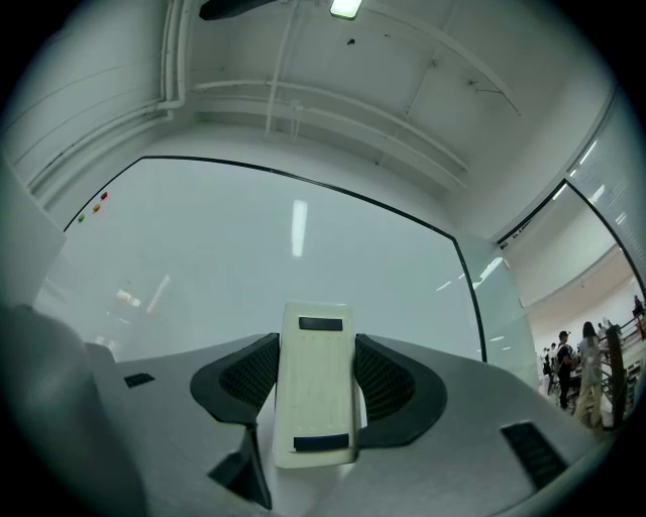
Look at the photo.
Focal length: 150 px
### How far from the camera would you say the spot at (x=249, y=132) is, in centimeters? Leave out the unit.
139.2

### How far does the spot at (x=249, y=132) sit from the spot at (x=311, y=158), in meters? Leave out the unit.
0.899

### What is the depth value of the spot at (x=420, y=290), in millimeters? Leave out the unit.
246

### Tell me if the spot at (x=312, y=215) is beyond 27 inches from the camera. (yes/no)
no

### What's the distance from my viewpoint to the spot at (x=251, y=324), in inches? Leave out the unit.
6.4

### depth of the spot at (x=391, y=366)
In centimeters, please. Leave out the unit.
6.0

